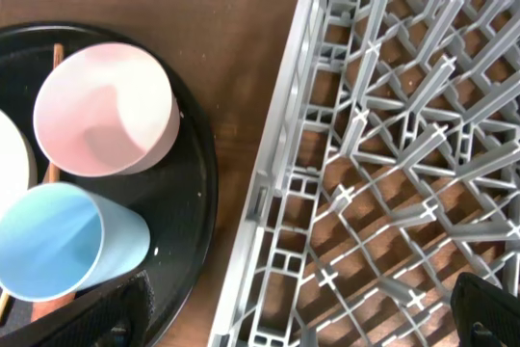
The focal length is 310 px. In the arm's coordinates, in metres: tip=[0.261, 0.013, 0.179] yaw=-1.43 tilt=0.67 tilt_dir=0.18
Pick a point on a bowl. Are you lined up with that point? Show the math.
Bowl: at (106, 109)
Spot straight below the gripper: (303, 262)
Offset right in the image ≈ -0.197 m
Offset up in the image ≈ 0.144 m
Image right, in the arm's axes = (cos(yaw), sin(yaw)) = (cos(-1.43), sin(-1.43)) = (0.140, -0.990)
Image up, in the arm's axes = (-sin(yaw), cos(yaw)) = (0.990, 0.140)
Move = offset right · image right + offset up · image up = -0.197 · (0.140, -0.990) + 0.144 · (0.990, 0.140) = (0.115, 0.215) m
Target = tip + move = (0.261, 0.013) + (0.115, 0.215) = (0.376, 0.228) m
Length of the move = √(0.115² + 0.215²) = 0.244 m
Lined up (within 0.02 m)? 0.244 ≥ 0.02, so no
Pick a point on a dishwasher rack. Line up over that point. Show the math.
Dishwasher rack: at (427, 145)
Spot straight below the gripper: (303, 262)
Offset right in the image ≈ 0.089 m
Offset up in the image ≈ 0.084 m
Image right, in the arm's axes = (cos(yaw), sin(yaw)) = (cos(-1.43), sin(-1.43)) = (0.140, -0.990)
Image up, in the arm's axes = (-sin(yaw), cos(yaw)) = (0.990, 0.140)
Move = offset right · image right + offset up · image up = 0.089 · (0.140, -0.990) + 0.084 · (0.990, 0.140) = (0.096, -0.076) m
Target = tip + move = (0.261, 0.013) + (0.096, -0.076) = (0.357, -0.063) m
Length of the move = √(0.096² + (-0.076)²) = 0.122 m
Lined up to begin with (within 0.02 m)? 0.122 ≥ 0.02, so no
